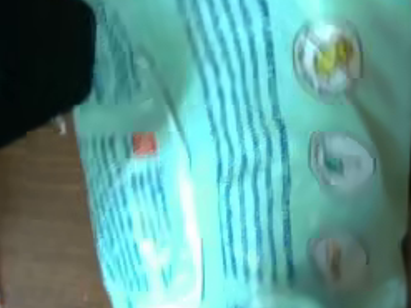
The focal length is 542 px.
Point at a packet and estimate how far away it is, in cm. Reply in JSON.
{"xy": [273, 142], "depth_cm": 10.1}
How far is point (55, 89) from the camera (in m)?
0.090
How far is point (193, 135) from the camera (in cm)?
10.9
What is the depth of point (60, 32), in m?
0.088
